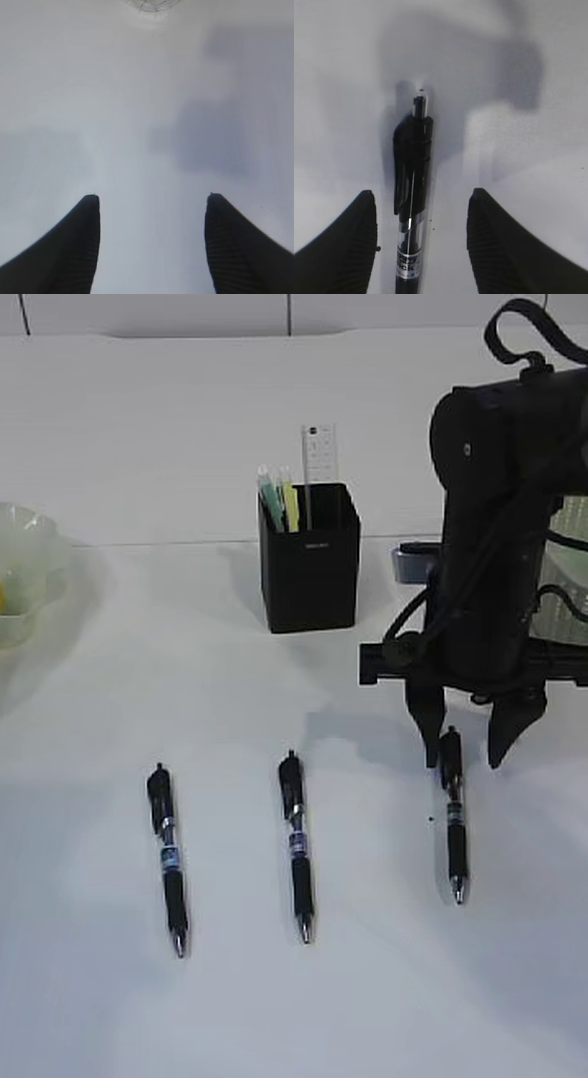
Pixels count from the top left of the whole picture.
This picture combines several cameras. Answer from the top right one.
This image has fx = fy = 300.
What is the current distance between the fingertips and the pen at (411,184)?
Distance is 8 mm.
